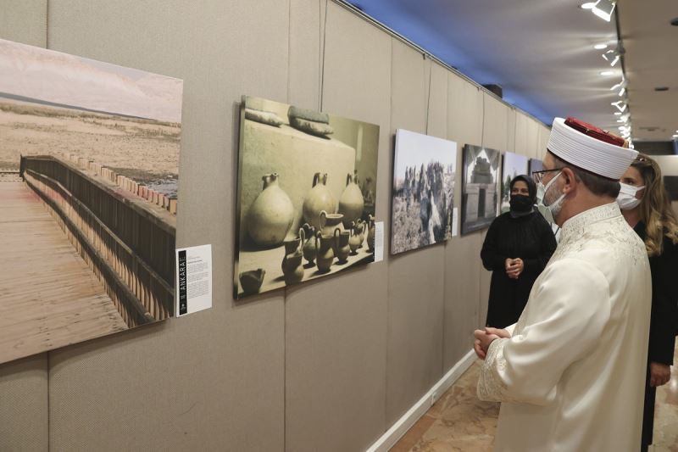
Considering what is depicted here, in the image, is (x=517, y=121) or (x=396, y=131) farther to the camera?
(x=517, y=121)

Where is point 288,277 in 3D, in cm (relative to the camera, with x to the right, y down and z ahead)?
(-24, 24, 228)

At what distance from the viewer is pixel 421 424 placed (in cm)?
390

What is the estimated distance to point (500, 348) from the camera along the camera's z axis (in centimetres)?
168

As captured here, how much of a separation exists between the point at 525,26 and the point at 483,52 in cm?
85

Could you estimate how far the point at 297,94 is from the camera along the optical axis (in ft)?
7.68

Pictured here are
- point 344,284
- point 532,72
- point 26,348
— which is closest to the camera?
point 26,348

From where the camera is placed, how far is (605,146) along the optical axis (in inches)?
66.4

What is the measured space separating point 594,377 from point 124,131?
170 cm

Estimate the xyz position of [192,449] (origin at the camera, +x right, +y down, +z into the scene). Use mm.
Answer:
(-566, 867, 1870)

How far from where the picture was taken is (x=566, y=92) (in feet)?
24.0

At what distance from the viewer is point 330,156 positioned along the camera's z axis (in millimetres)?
2510

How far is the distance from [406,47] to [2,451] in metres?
3.15

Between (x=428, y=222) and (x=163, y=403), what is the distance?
2603 millimetres

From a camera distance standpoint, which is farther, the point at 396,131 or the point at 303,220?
the point at 396,131

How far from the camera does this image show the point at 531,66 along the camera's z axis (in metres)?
5.75

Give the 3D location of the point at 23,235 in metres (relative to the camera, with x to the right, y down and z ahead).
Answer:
(-0.84, 0.02, 1.28)

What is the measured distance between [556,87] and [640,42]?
2.07m

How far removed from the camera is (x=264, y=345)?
222cm

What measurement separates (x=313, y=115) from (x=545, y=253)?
99.2 inches

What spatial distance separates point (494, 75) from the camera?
6277mm

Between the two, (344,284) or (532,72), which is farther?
(532,72)

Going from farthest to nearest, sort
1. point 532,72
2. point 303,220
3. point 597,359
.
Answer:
point 532,72 > point 303,220 > point 597,359
